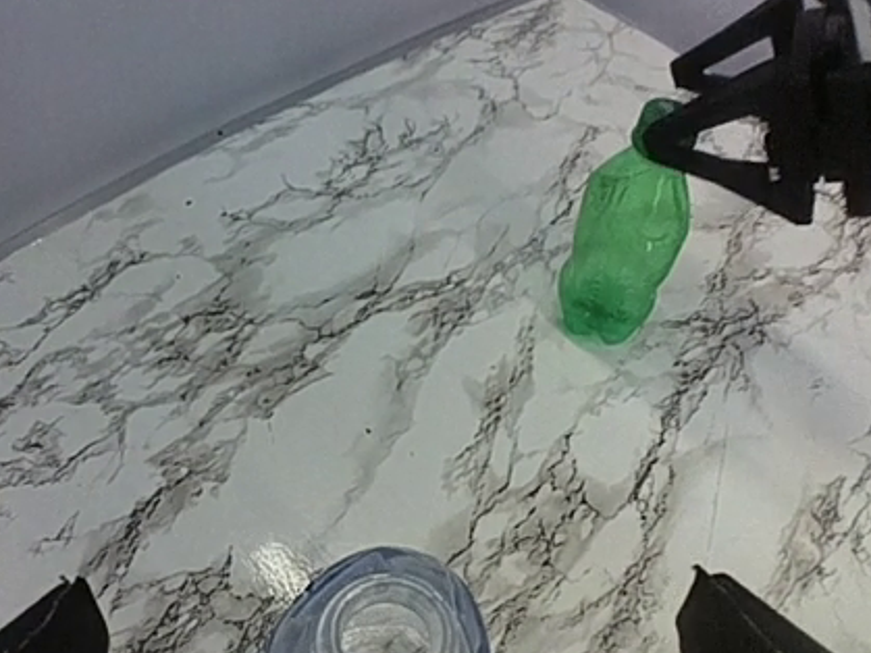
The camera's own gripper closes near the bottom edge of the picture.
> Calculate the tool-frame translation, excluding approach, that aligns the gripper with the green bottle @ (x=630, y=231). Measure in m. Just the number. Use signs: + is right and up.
[0.123, -0.041]
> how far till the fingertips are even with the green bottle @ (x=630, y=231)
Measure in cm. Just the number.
26.0
